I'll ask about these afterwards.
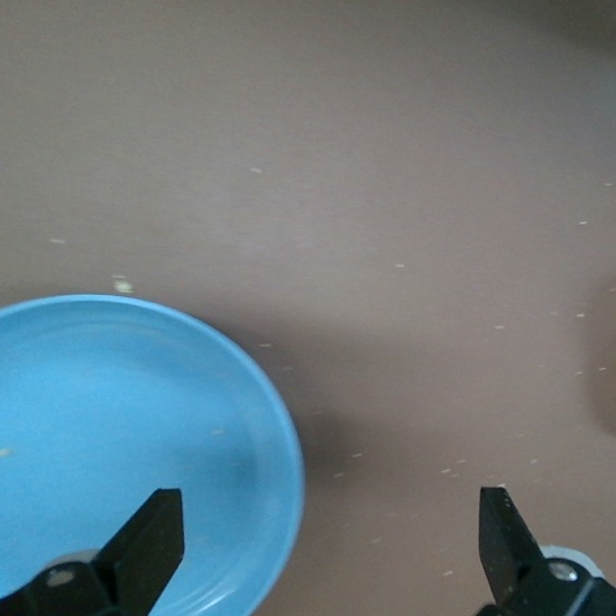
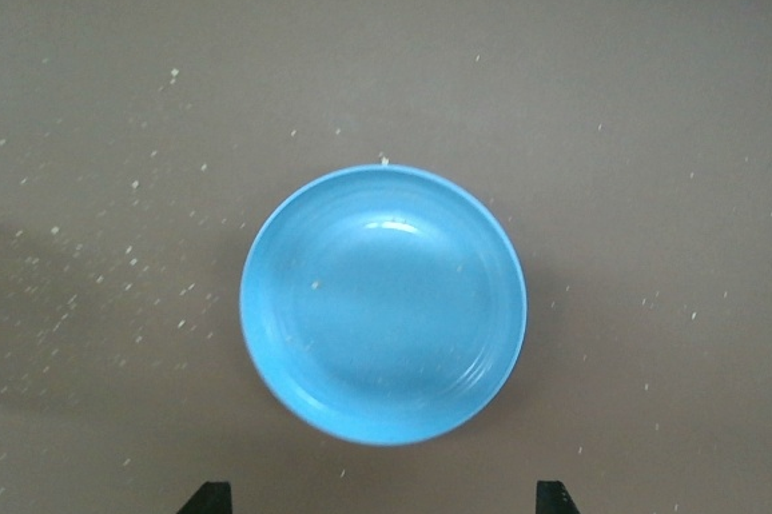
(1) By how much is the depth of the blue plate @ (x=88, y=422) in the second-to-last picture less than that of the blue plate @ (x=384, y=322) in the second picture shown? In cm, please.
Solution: 12.1 cm
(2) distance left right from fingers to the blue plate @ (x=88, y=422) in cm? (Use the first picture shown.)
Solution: 13.3 cm left
